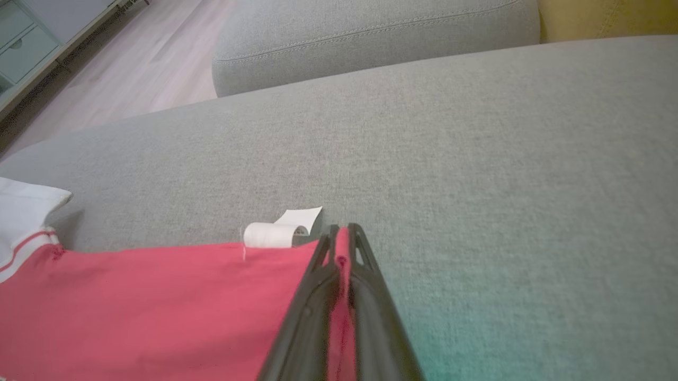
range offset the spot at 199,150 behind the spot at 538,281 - 12.1 cm
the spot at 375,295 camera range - 6.9 cm
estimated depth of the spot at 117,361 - 13.5 cm
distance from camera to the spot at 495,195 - 15.6 cm
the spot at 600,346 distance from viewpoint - 10.9 cm
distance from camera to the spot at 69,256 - 18.9 cm
